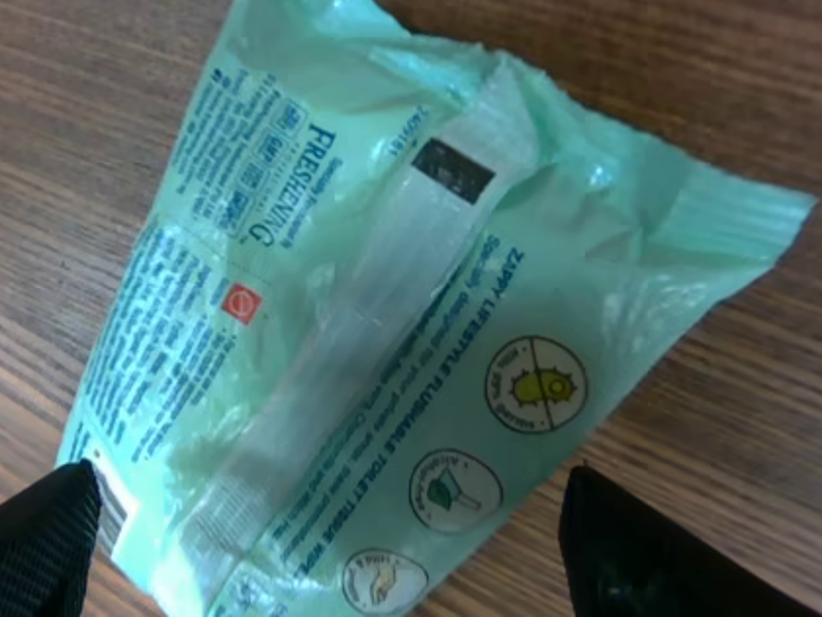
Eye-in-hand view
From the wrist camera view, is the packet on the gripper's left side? no
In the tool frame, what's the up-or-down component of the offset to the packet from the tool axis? up by 3.8 cm
